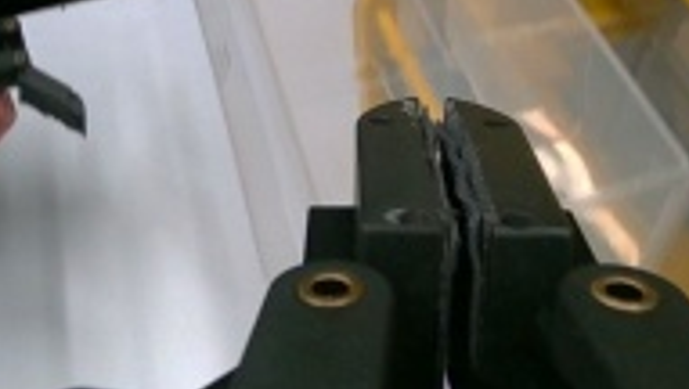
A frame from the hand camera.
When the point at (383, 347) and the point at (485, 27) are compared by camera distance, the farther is the point at (485, 27).
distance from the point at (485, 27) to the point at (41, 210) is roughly 36.0 cm
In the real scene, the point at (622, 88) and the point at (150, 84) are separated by 44.2 cm, point to point.
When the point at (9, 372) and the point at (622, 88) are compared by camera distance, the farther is the point at (9, 372).
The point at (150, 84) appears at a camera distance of 55.3 cm.
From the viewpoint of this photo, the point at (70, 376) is 44.0 cm away.
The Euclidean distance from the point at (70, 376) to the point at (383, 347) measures 41.3 cm.
